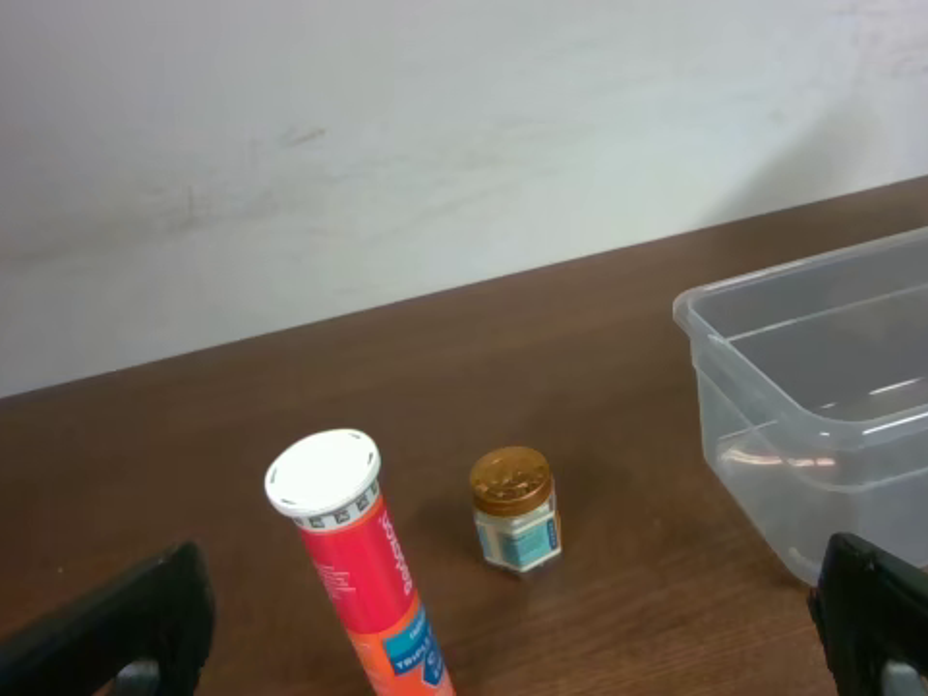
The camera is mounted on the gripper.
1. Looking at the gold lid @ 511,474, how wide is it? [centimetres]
Probably around 3.9 centimetres.
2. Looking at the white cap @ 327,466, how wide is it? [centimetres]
Probably around 3.2 centimetres.
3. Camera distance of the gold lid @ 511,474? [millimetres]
The gold lid @ 511,474 sits about 293 millimetres away.
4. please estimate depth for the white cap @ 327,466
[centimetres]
Maybe 17.8 centimetres.
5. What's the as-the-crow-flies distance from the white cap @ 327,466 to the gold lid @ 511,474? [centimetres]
About 12.9 centimetres apart.
